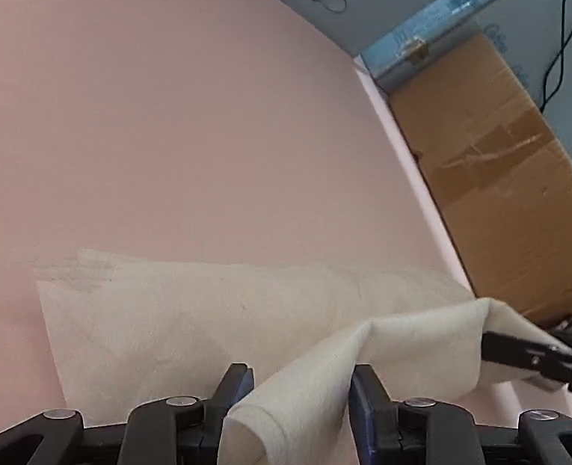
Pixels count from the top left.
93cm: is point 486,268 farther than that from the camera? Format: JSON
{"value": false}
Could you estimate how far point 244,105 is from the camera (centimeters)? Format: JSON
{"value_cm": 30.2}
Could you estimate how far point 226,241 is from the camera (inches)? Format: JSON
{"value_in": 8.5}
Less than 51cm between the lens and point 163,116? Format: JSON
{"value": true}
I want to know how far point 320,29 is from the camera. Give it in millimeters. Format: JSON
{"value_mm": 546}
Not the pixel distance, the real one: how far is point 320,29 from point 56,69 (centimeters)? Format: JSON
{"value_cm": 40.6}
